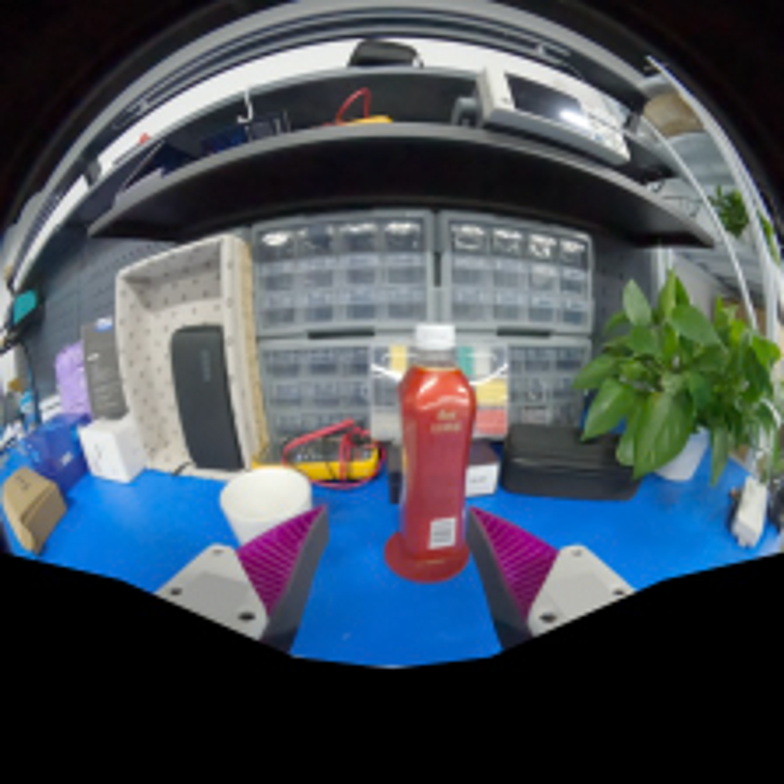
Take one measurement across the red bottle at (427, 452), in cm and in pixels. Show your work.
Physical span ≈ 4.9 cm
Edge pixels: (405, 451), (468, 455)
Span in pixels = sqrt((468 - 405)^2 + (455 - 451)^2) = 63 px
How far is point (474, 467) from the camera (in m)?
0.36
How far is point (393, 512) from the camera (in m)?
0.35
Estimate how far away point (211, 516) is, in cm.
32.1
